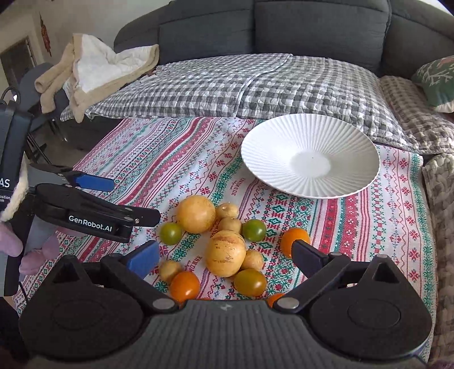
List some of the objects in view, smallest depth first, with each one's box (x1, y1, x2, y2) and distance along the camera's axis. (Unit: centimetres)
1. green tomato: [234, 269, 267, 297]; 18.8 cm
2. yellow potato: [205, 230, 246, 277]; 19.3 cm
3. orange tomato: [169, 271, 200, 303]; 19.6 cm
4. yellow potato: [241, 250, 264, 271]; 20.7 cm
5. orange tomato: [280, 228, 311, 258]; 21.3 cm
6. yellow potato: [159, 260, 183, 284]; 21.6 cm
7. green tomato: [242, 219, 266, 242]; 23.4 cm
8. yellow potato: [218, 217, 242, 234]; 24.2 cm
9. green tomato: [159, 223, 183, 246]; 24.8 cm
10. yellow potato: [176, 195, 216, 234]; 25.2 cm
11. yellow potato: [216, 202, 239, 219]; 26.0 cm
12. white fluted plate: [241, 114, 380, 199]; 32.3 cm

